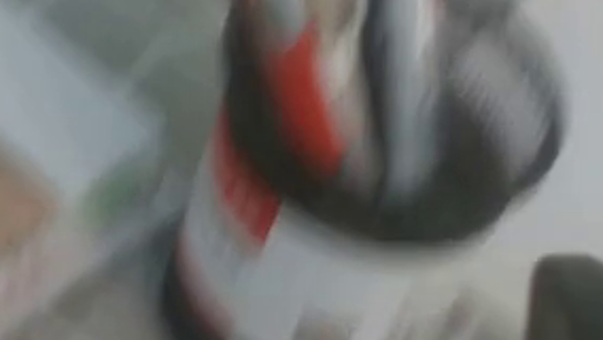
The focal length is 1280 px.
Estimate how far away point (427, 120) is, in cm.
34.9
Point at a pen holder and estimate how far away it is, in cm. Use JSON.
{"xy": [311, 294], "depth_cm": 32.3}
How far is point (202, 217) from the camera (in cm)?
34.9
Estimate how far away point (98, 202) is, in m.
0.39
